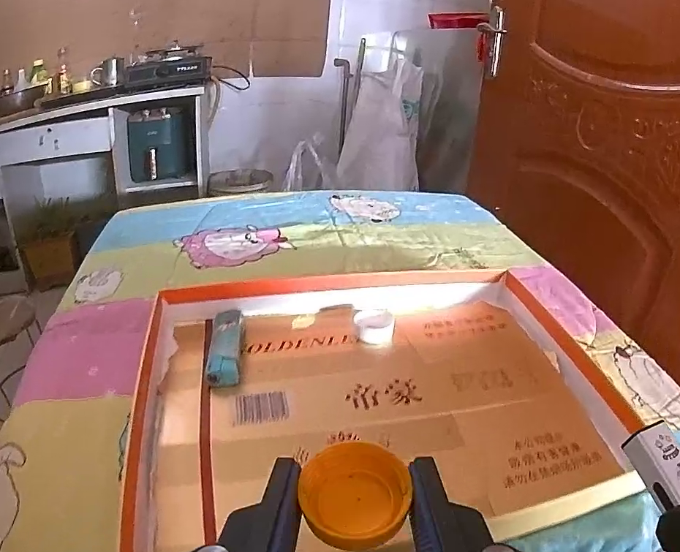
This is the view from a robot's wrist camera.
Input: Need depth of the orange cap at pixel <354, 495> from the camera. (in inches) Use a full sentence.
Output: In this image, the depth of the orange cap at pixel <354, 495> is roughly 4.2 inches.
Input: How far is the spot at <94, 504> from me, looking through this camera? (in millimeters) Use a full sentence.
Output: In camera coordinates, the spot at <94, 504> has a depth of 194 millimeters.
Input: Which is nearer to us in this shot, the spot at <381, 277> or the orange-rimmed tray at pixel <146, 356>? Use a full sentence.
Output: Of the two, the spot at <381, 277> and the orange-rimmed tray at pixel <146, 356>, the one nearest the camera is the orange-rimmed tray at pixel <146, 356>.
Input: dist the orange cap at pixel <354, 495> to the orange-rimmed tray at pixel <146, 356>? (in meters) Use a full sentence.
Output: The 3D distance between the orange cap at pixel <354, 495> and the orange-rimmed tray at pixel <146, 356> comes to 0.202 meters.
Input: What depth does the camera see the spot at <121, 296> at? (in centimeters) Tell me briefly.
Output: The spot at <121, 296> is at a depth of 38.1 centimeters.
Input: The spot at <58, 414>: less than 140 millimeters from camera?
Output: No
